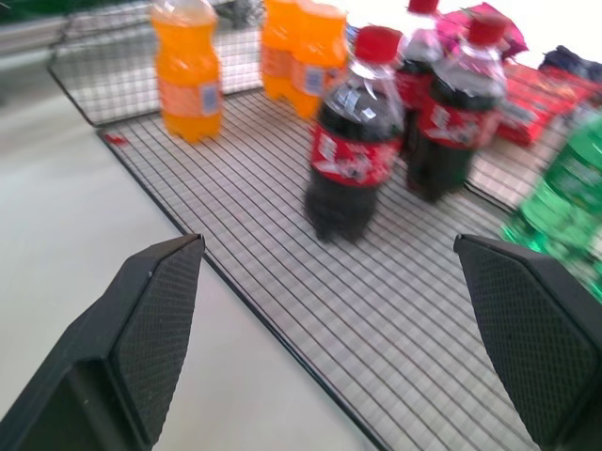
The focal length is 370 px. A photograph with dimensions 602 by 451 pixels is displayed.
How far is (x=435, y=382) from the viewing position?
23.9 cm

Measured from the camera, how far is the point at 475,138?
0.310m

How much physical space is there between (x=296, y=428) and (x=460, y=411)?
0.338 ft

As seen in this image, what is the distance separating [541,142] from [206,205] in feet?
1.283

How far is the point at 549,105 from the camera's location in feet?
1.521

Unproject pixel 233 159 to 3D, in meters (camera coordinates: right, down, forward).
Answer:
(-0.069, -0.069, 0.402)

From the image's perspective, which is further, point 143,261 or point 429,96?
point 429,96

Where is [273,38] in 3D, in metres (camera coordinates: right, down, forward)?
(-0.029, -0.216, 0.431)

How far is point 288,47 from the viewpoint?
429 millimetres

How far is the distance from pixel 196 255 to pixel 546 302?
0.076 metres

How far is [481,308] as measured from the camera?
8.9 cm

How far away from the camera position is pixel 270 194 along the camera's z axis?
0.362 m

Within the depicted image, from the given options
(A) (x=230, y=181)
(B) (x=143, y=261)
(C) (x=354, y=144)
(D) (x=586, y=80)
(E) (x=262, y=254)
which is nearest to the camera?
(B) (x=143, y=261)

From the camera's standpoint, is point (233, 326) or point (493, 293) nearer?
point (493, 293)

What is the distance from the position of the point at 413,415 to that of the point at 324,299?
9.6 centimetres

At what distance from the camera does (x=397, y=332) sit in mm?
264

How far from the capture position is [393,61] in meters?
0.232

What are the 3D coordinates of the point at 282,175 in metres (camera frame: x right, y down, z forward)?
(-0.016, -0.050, 0.388)

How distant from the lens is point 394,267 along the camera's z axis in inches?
12.14

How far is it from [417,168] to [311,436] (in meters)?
0.241

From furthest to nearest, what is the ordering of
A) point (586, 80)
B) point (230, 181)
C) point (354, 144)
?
point (586, 80) > point (230, 181) > point (354, 144)

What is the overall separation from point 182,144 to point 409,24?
0.258 metres
